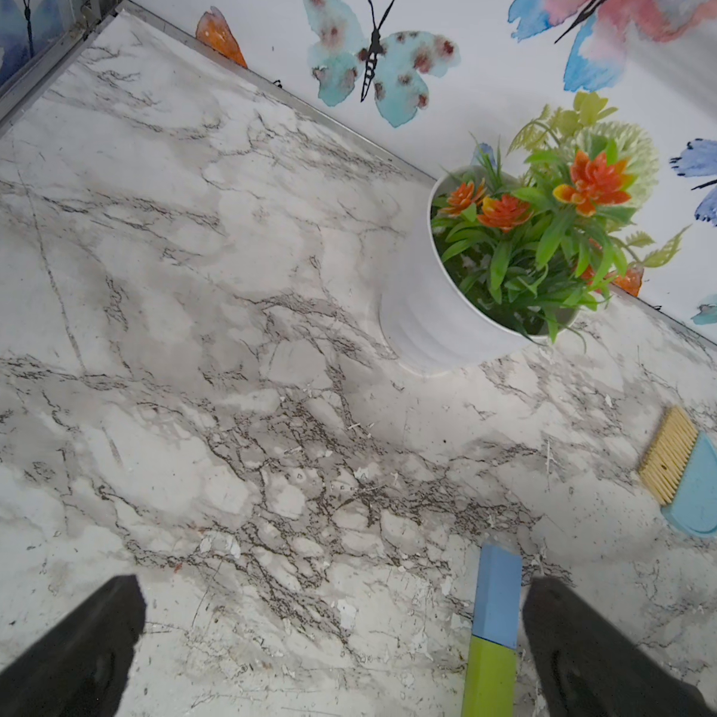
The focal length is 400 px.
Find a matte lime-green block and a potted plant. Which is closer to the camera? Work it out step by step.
Matte lime-green block: pixel (490, 678), depth ≈ 28.0 cm
Potted plant: pixel (514, 255), depth ≈ 23.3 cm
Depths: 23.3 < 28.0
Closer to the camera: potted plant
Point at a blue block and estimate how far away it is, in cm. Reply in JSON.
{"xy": [498, 578], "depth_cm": 30.6}
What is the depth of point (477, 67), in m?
0.379
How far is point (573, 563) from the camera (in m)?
0.349
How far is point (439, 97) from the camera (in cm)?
40.9
